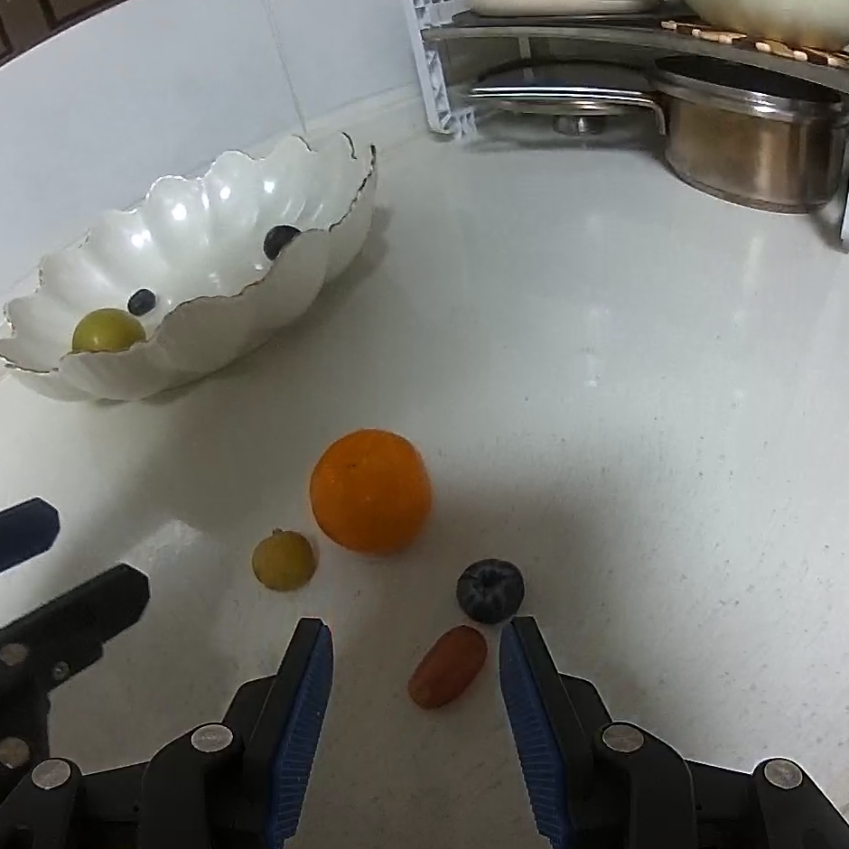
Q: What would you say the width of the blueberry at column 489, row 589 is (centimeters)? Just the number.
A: 2.2
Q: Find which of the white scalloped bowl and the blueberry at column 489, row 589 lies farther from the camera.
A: white scalloped bowl
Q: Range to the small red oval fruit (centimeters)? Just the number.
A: 16.5
